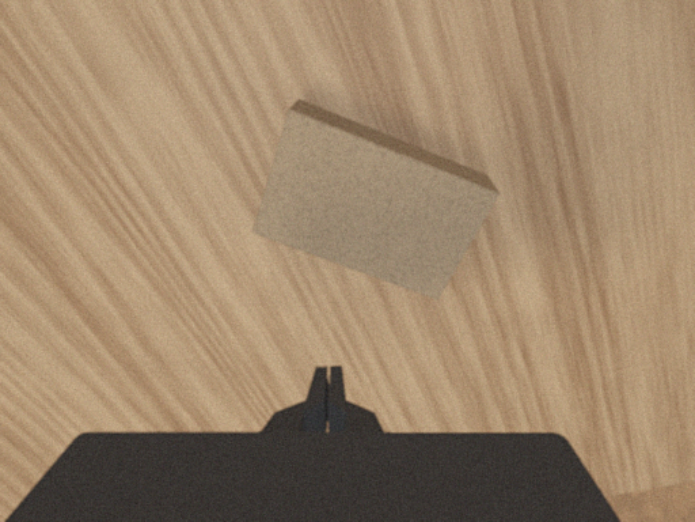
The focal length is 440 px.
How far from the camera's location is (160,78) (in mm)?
211

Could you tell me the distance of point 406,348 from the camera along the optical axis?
0.921 ft

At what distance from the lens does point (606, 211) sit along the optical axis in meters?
0.23

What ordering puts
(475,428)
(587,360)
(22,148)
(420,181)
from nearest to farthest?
1. (420,181)
2. (22,148)
3. (587,360)
4. (475,428)

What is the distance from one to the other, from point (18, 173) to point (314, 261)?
0.17 metres

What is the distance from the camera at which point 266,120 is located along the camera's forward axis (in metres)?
0.22

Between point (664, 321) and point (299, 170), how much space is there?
232 mm

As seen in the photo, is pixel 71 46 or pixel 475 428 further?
pixel 475 428

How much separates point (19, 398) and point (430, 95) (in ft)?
1.17

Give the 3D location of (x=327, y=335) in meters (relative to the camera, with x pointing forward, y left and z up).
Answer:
(0.279, 0.013, -0.047)

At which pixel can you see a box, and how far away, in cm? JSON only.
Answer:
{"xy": [371, 201], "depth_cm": 20.3}

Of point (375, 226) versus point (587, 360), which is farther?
point (587, 360)

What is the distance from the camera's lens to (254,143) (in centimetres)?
22.3

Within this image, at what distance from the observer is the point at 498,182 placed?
0.23m

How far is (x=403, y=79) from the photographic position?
0.20m

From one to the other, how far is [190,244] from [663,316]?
280 mm

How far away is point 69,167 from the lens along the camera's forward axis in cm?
23.6

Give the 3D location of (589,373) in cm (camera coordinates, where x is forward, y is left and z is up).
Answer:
(28.1, -15.6, -7.2)
